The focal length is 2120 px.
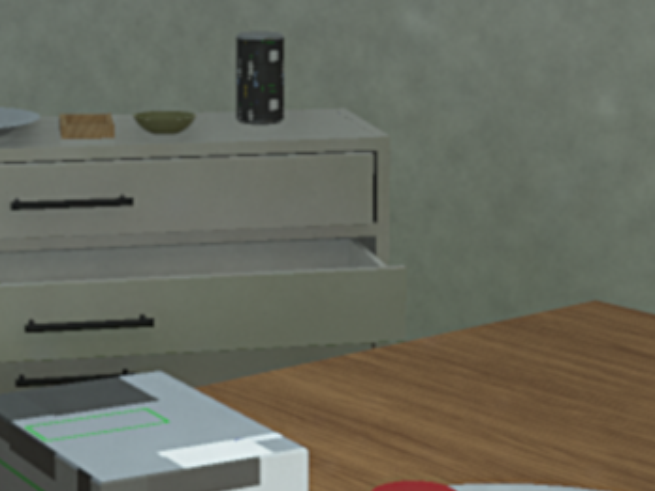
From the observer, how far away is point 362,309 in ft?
8.674

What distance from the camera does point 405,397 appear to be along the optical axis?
1.228 meters

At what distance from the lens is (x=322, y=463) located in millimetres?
1106

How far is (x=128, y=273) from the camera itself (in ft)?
9.324
